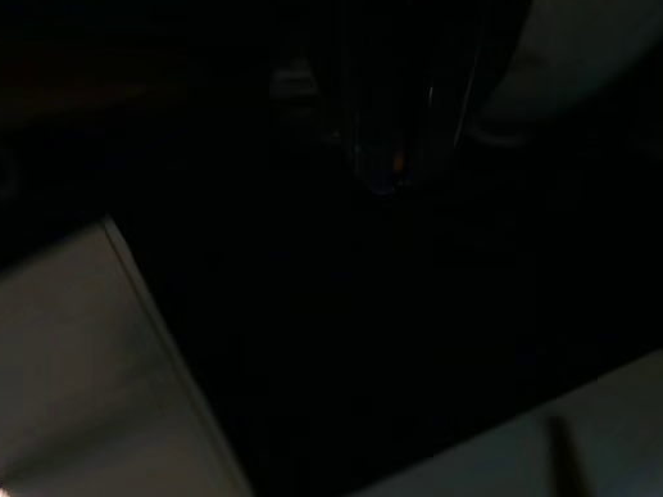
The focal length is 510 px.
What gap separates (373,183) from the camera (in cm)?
9.3

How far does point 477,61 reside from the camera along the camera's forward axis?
0.068m

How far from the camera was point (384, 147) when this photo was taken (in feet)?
0.274

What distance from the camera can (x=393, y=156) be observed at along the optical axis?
0.280 feet

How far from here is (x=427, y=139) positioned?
79 millimetres

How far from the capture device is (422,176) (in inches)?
3.46

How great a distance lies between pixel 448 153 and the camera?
3.23 inches

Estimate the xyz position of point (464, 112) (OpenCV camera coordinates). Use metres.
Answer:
(0.020, -0.020, 0.075)

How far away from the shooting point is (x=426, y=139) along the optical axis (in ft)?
0.261

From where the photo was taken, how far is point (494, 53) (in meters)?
0.068
